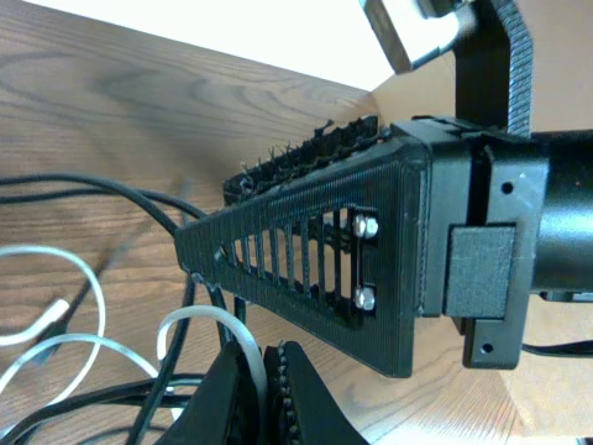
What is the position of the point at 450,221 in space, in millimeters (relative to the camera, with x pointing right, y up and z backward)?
(38, 0, -104)

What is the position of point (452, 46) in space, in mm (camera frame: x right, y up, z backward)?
(47, 54, -127)

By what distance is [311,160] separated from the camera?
178mm

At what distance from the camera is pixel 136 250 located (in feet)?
1.300

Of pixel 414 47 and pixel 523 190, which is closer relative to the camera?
pixel 523 190

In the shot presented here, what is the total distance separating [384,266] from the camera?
0.109 meters

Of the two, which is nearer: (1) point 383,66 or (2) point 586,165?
(2) point 586,165

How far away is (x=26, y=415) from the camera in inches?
11.03

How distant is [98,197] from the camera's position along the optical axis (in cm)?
38.9

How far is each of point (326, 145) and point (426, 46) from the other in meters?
0.063

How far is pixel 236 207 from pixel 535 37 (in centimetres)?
86.4

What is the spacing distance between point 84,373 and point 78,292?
0.230ft

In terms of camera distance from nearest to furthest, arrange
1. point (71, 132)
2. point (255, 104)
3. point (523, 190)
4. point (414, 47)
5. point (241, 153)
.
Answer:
point (523, 190) → point (414, 47) → point (71, 132) → point (241, 153) → point (255, 104)

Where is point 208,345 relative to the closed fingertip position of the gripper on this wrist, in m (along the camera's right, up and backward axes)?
(-0.084, -0.095, -0.318)

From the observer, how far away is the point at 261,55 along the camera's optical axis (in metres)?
0.686

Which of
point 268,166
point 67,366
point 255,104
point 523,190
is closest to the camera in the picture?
point 523,190

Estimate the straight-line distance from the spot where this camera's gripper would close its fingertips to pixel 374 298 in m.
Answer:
0.039

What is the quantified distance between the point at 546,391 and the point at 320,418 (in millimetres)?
950

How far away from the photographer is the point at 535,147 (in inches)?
4.10

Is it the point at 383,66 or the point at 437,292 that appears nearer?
the point at 437,292

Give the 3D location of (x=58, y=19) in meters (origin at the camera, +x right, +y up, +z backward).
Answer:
(-0.274, 0.234, -0.436)

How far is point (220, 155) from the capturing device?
0.538 metres

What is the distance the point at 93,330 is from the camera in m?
0.337

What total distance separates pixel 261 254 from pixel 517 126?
3.36 inches

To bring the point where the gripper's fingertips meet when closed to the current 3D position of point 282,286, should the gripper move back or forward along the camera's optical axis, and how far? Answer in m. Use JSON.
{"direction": "forward", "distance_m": 0.031}

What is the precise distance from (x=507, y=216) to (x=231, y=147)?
0.488m

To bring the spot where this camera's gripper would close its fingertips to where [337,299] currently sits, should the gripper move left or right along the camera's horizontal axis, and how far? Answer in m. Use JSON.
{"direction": "right", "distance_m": 0.022}
